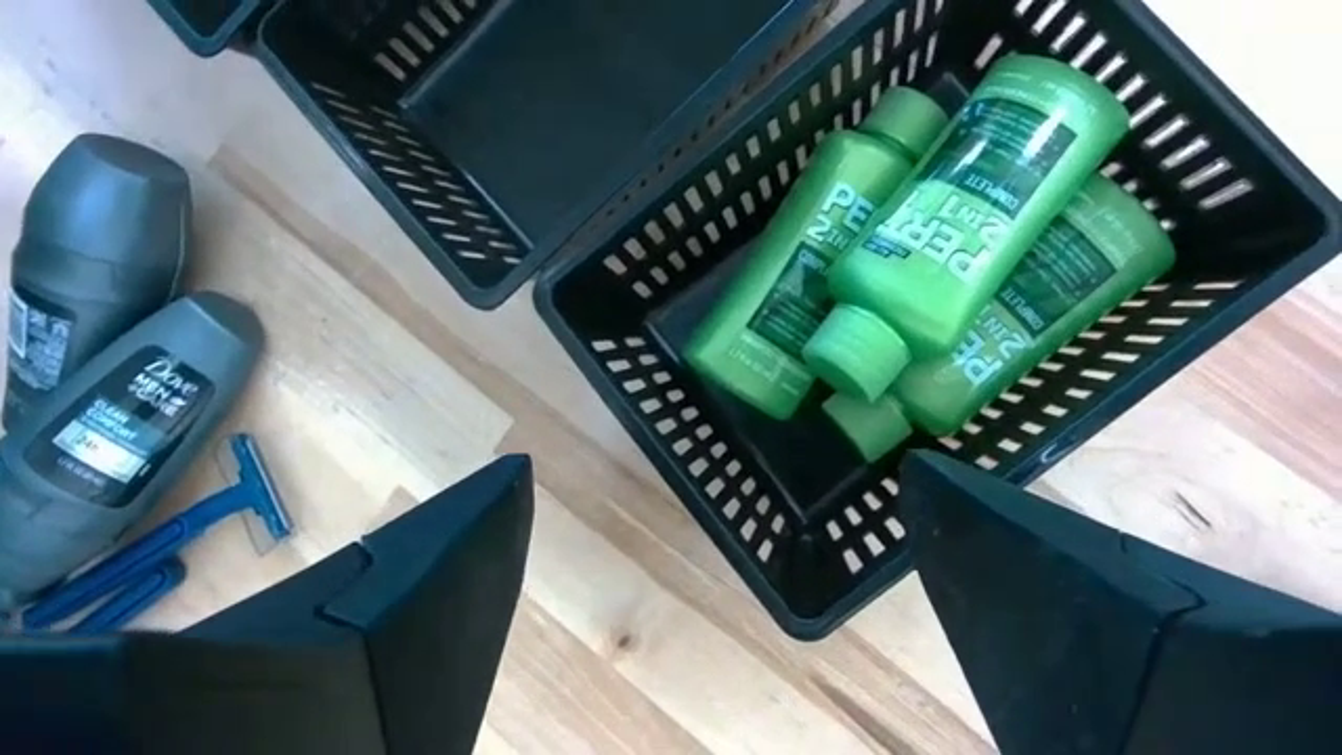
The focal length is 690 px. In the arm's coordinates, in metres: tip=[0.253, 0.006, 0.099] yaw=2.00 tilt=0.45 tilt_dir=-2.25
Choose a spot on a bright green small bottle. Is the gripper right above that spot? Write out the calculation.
Bright green small bottle: at (1101, 252)
Where the gripper would land: (773, 450)
Error right in the image ~ 0.085 m
Error up in the image ~ 0.053 m
Image right, in the arm's axes = (cos(yaw), sin(yaw)) = (cos(2.00), sin(2.00)) = (-0.416, 0.909)
Image up, in the arm's axes = (-sin(yaw), cos(yaw)) = (-0.909, -0.416)
Move = error right * image right + error up * image up = 0.085 * (-0.416, 0.909) + 0.053 * (-0.909, -0.416) = (-0.084, 0.055) m
New position = tip + move = (0.253, 0.006) + (-0.084, 0.055) = (0.169, 0.061) m
Length of the move = sqrt((-0.084)**2 + 0.055**2) = 0.100 m
Lined up (within 0.02 m)? 0.100 >= 0.02, so no
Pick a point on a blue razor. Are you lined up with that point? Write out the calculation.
Blue razor: at (137, 575)
Where the gripper would land: (773, 450)
Error right in the image ~ -0.226 m
Error up in the image ~ -0.048 m
Image right, in the arm's axes = (cos(yaw), sin(yaw)) = (cos(2.00), sin(2.00)) = (-0.416, 0.909)
Image up, in the arm's axes = (-sin(yaw), cos(yaw)) = (-0.909, -0.416)
Move = error right * image right + error up * image up = -0.226 * (-0.416, 0.909) + (-0.048) * (-0.909, -0.416) = (0.138, -0.185) m
New position = tip + move = (0.253, 0.006) + (0.138, -0.185) = (0.391, -0.179) m
Length of the move = sqrt(0.138**2 + (-0.185)**2) = 0.231 m
Lined up (within 0.02 m)? 0.231 >= 0.02, so no
